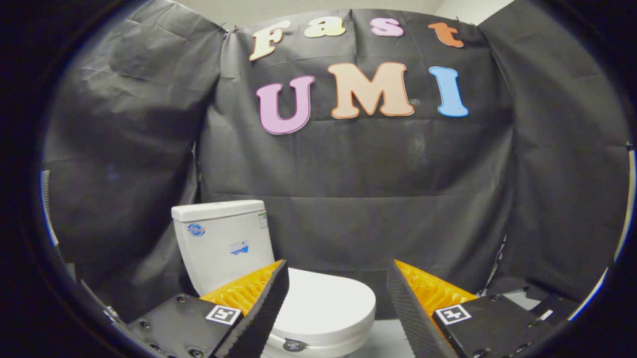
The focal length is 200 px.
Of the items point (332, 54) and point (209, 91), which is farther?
point (209, 91)

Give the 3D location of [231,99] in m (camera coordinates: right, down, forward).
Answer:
(-0.476, -0.487, 0.941)

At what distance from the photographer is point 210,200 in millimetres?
950

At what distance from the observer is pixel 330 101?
79.1cm

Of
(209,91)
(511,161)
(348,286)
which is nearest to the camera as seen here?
(348,286)

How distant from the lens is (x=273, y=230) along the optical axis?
0.881m

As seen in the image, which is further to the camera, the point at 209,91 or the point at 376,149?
the point at 209,91

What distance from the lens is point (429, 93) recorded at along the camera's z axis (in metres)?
0.689

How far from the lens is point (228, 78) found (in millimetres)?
926

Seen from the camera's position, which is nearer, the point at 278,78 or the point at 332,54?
the point at 332,54

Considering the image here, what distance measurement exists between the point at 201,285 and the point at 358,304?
480 millimetres

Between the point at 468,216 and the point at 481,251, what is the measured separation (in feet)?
0.780

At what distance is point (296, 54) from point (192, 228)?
94.6 cm

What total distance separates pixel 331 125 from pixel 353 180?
27.6cm

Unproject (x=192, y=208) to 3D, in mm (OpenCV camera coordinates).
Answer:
(-381, 95, 517)

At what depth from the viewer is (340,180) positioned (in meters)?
0.809

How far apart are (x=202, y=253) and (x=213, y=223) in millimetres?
115

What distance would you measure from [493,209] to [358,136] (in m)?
0.714

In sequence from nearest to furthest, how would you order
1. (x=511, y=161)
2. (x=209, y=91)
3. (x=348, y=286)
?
(x=348, y=286) < (x=511, y=161) < (x=209, y=91)

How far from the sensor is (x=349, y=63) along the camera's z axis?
751mm

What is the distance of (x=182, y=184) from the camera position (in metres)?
0.821

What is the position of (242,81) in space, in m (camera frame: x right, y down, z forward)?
(-0.427, -0.598, 0.925)

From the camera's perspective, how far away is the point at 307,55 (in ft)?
2.629
